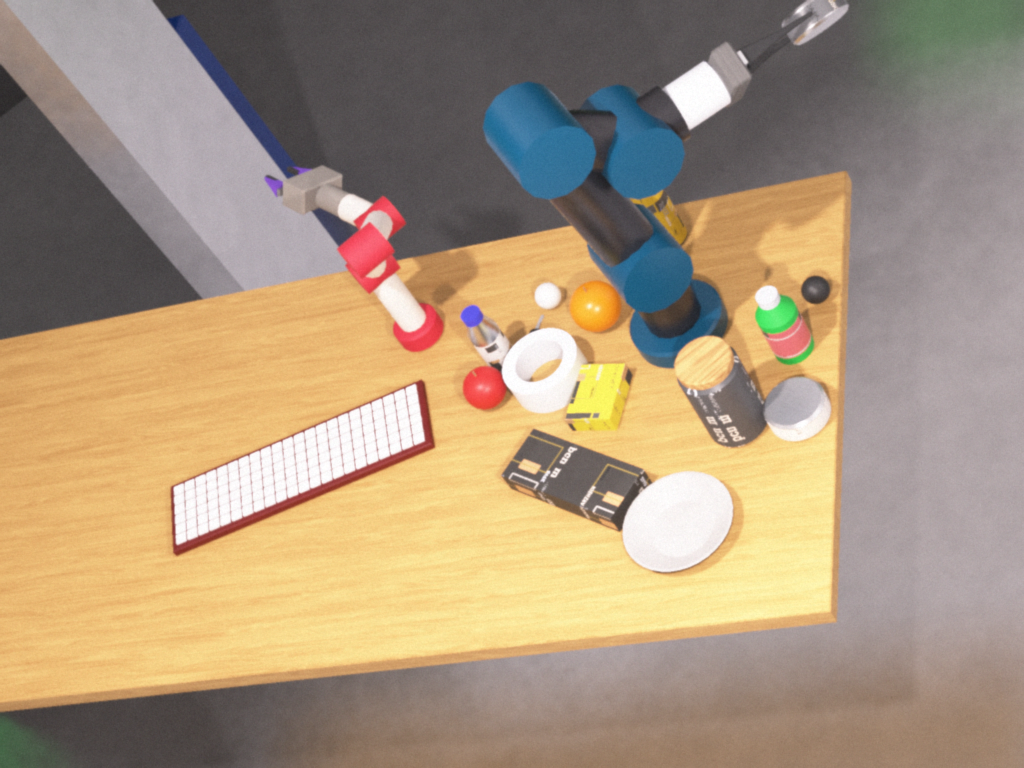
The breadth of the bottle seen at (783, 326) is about 0.06 metres.
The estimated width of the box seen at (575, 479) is 0.09 metres.
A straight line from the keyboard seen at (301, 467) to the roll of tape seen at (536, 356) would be 0.39 metres long.
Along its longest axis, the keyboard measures 0.43 metres.
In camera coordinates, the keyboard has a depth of 2.97 metres.
